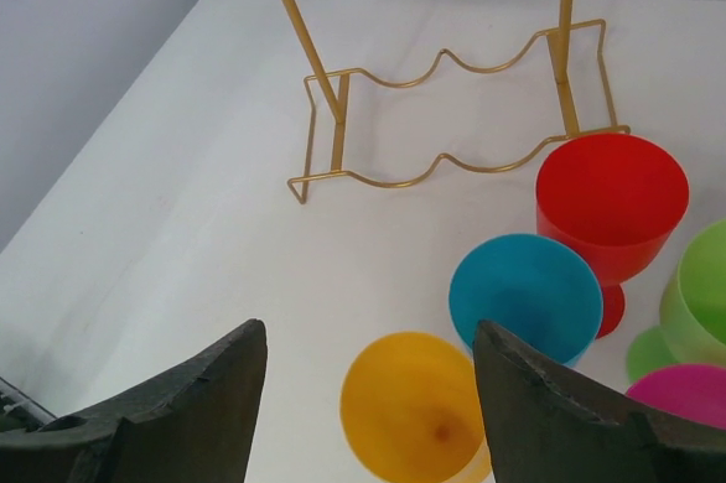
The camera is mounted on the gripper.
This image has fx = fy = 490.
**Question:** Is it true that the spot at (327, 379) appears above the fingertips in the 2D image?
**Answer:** No.

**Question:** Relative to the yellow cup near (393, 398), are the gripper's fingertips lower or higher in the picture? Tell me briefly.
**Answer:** In the picture, the gripper's fingertips appear higher than the yellow cup near (393, 398).

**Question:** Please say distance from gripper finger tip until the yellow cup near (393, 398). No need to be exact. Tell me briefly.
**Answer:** 6 in in a straight line.

